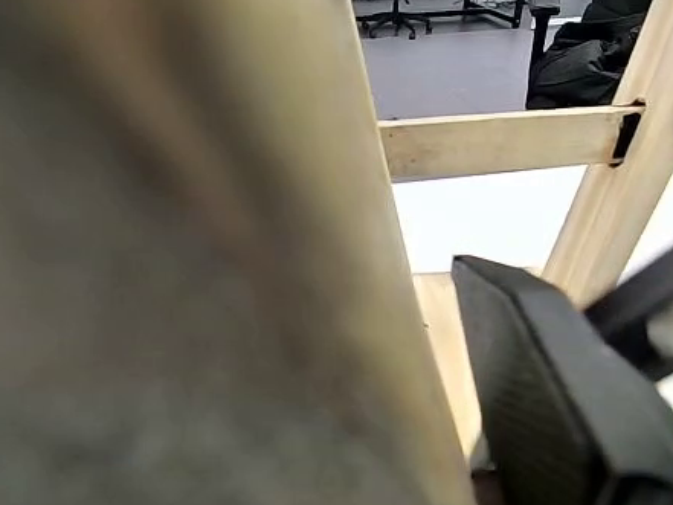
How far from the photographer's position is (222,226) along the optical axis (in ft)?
0.223

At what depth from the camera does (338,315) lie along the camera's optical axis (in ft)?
0.190

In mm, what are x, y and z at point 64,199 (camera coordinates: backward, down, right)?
(-60, -7, -36)

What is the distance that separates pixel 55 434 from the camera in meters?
0.048

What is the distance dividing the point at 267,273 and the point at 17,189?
3.4 cm

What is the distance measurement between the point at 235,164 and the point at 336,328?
0.096ft

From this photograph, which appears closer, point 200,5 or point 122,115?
point 122,115

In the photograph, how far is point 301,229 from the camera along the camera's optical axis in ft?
0.192

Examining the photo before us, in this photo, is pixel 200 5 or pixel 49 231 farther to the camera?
pixel 200 5

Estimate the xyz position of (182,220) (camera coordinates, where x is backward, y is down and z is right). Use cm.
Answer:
(-5.2, -0.4, -1.8)

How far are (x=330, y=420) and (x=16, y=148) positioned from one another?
0.178ft

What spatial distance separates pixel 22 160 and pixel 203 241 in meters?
0.026

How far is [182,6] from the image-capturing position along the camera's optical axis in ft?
0.246

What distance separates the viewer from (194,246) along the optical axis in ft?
0.214

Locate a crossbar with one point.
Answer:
(504, 141)

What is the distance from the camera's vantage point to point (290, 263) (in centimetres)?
5.7

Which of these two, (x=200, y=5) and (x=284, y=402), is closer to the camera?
(x=284, y=402)

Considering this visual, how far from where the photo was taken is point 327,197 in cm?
6.2
